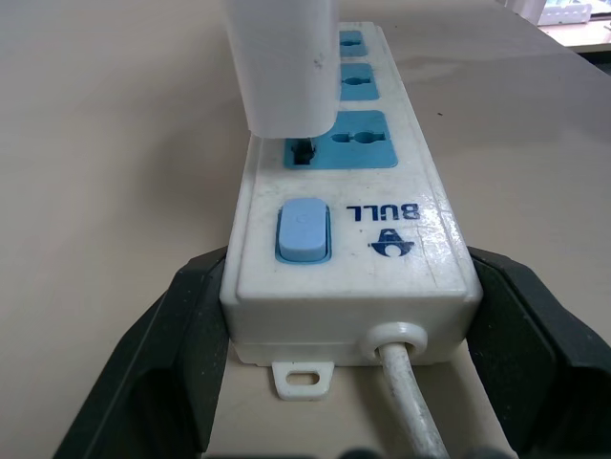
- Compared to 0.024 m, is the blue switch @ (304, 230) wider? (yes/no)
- No
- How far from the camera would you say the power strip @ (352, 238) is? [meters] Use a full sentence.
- Measured from the camera, the power strip @ (352, 238) is 0.088 m away.
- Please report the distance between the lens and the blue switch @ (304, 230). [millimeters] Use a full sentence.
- The estimated depth of the blue switch @ (304, 230) from the camera is 86 mm.
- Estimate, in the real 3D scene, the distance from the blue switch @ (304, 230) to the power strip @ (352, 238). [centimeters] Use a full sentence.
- The vector from the blue switch @ (304, 230) to the power strip @ (352, 238) has a length of 1.2 cm.
